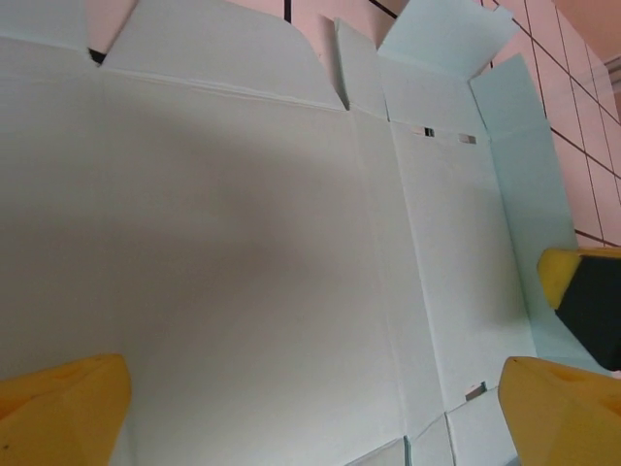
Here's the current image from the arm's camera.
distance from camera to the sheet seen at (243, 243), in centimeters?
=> It's roughly 13.7cm from the lens.
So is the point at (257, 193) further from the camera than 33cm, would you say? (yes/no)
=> no
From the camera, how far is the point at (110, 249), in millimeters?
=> Somewhere near 110mm.
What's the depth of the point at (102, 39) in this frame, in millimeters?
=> The point at (102, 39) sits about 121mm away.
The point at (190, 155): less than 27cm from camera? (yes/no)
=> yes
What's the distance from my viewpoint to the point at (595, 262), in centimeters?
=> Maybe 19.2cm.
